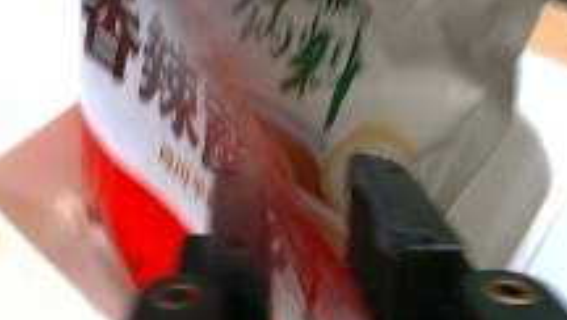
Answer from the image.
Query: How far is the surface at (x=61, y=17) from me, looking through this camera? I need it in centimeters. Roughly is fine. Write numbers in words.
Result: Thirty centimetres
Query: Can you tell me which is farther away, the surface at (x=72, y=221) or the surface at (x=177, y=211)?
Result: The surface at (x=72, y=221)
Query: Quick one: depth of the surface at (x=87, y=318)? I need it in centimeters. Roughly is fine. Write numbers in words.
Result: Nineteen centimetres
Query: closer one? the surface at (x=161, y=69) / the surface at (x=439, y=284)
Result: The surface at (x=439, y=284)
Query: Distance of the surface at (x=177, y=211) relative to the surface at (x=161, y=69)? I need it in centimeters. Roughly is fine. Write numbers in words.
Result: Three centimetres
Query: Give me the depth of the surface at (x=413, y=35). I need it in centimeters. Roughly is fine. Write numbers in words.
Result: Thirteen centimetres
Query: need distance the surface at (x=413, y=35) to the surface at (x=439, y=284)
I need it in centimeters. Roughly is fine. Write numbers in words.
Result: Seven centimetres
